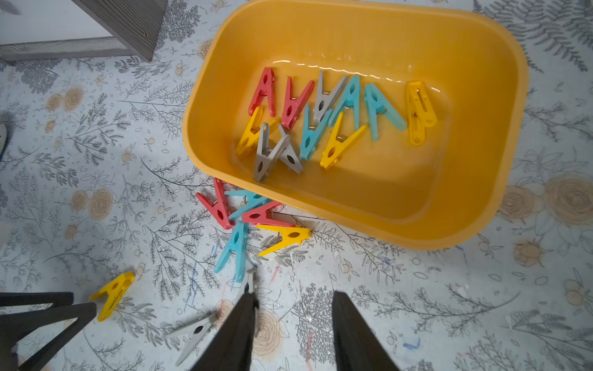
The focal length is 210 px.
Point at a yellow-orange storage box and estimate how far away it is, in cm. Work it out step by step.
Location: (481, 41)
Endpoints: (210, 47), (513, 157)
Size in pixels = sqrt((513 - 210)^2 + (157 - 47)^2) = 322 px
Real size ≈ 25.0 cm
Depth = focal length * real size / size in pixels = 210 * 25.0 / 322 = 16.3 cm
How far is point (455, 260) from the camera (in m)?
0.18
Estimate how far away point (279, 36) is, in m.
0.23
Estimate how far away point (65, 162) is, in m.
0.31
